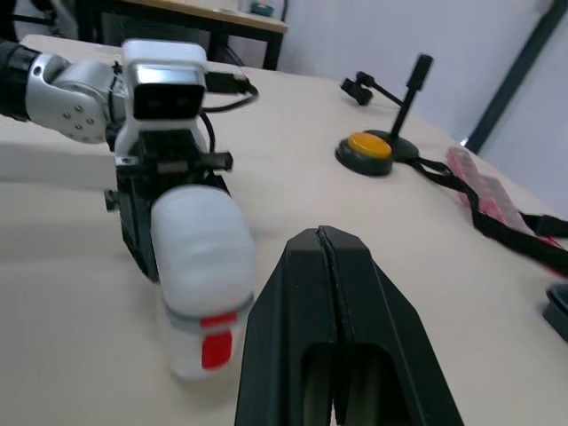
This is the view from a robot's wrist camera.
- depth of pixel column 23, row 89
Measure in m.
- ~0.259 m
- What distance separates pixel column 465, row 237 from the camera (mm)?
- ~396 mm
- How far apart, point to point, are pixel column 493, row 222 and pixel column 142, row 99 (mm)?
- ~390 mm
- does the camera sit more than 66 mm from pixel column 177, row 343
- yes
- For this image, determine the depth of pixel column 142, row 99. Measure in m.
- ~0.190 m
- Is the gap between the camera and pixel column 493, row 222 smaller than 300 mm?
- no
